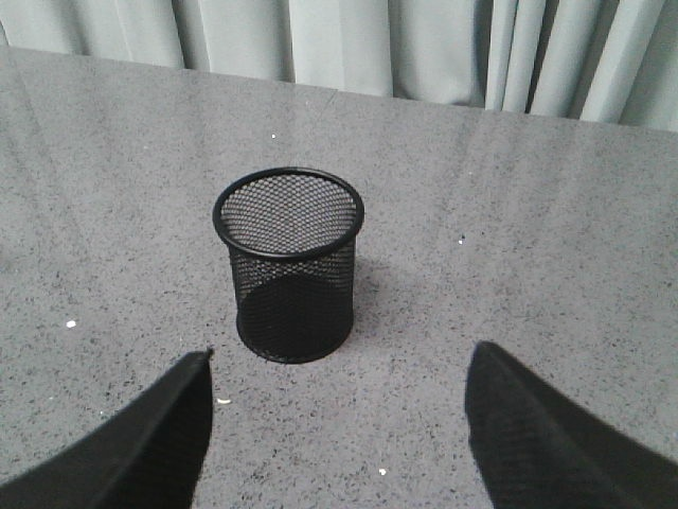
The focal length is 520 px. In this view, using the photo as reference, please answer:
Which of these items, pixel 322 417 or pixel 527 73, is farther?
pixel 527 73

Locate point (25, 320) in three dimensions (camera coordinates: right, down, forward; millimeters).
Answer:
(-219, 54, 362)

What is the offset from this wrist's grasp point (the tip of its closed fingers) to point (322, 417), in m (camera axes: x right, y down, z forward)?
(-0.013, 0.072, 0.193)

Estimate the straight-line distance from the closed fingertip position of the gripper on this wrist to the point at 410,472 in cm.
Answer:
19.6

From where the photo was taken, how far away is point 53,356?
34.0 centimetres

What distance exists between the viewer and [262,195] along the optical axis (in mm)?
341

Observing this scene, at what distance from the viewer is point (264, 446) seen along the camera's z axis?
0.29 meters

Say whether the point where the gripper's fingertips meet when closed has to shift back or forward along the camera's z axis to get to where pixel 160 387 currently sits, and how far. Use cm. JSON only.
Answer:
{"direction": "back", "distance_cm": 2.4}

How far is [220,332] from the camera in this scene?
0.36 m

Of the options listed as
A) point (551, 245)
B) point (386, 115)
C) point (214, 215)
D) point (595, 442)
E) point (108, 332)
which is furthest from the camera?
point (386, 115)

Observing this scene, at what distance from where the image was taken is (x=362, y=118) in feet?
1.97

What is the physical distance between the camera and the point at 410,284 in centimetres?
39.6

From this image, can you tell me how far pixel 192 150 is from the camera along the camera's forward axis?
1.772ft

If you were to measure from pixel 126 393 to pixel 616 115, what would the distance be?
59.1cm

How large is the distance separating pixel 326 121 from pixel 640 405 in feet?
1.36

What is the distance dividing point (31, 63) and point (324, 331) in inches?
24.43

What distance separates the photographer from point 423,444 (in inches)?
11.72

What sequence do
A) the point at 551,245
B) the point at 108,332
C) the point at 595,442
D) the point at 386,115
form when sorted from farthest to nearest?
the point at 386,115 → the point at 551,245 → the point at 108,332 → the point at 595,442

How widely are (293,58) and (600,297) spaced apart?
0.46m

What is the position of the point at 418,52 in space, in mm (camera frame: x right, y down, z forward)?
(94, -235, 643)

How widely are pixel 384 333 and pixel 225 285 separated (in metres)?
0.13

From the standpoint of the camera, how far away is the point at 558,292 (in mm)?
393

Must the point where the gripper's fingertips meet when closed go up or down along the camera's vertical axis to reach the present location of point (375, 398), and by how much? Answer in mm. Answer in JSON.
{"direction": "down", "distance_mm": 63}

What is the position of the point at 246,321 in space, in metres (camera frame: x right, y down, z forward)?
(-0.062, 0.051, 0.334)

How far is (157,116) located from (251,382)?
1.267ft

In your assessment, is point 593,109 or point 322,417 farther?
point 593,109

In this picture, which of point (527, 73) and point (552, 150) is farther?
point (527, 73)
